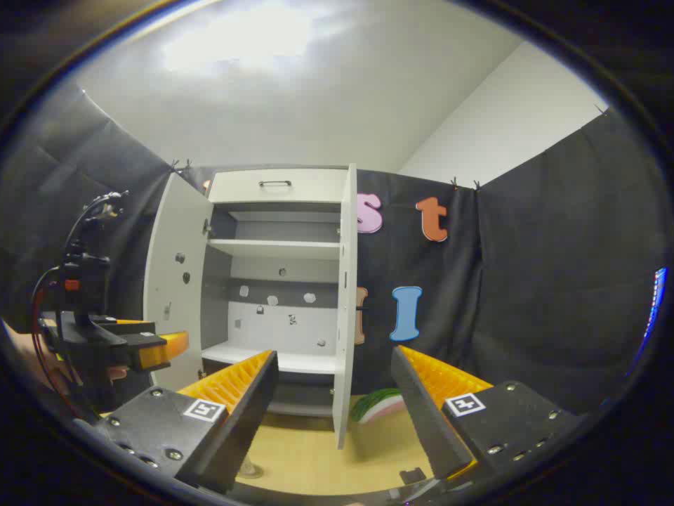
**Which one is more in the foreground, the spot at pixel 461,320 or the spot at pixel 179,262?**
the spot at pixel 179,262

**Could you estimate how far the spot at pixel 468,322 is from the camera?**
1022mm

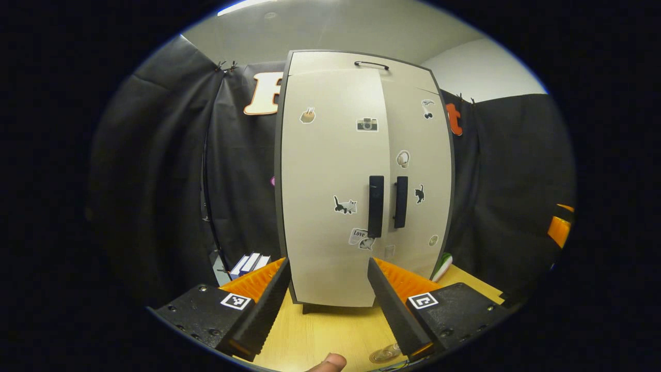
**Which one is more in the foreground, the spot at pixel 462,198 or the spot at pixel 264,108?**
the spot at pixel 264,108

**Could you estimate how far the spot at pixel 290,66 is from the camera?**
361mm

